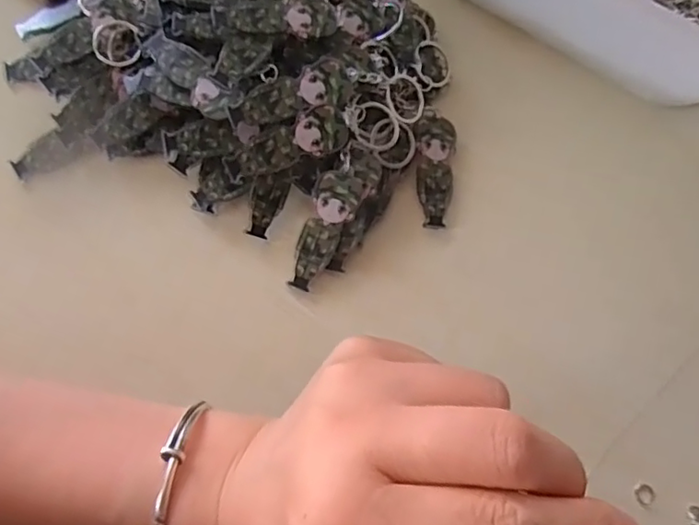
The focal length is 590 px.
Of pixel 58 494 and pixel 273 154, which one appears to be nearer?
pixel 58 494

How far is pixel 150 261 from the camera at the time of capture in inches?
11.14

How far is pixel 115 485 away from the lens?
19.4 centimetres

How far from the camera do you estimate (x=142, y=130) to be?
28.8 cm

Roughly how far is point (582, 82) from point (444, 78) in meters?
0.080

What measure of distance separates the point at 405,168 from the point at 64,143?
0.172 meters

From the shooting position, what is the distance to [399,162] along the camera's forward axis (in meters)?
0.297

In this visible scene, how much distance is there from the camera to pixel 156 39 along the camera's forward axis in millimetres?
286

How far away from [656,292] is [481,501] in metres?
0.202

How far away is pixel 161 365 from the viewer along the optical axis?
0.266 meters

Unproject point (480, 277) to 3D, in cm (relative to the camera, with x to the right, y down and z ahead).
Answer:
(6.3, 0.7, 29.2)

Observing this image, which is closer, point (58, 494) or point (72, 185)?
point (58, 494)

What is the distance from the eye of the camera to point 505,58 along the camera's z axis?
32.6cm

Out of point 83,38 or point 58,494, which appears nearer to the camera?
point 58,494

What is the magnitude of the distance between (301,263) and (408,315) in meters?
0.056

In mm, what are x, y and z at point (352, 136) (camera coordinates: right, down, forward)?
(1, -60, 280)

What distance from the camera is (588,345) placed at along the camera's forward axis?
28.7 cm

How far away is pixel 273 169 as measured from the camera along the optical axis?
279 mm

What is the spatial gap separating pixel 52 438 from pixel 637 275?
0.873 ft

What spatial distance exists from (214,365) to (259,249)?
2.30 inches

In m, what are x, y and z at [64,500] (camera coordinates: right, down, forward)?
(-0.092, 0.077, 0.192)
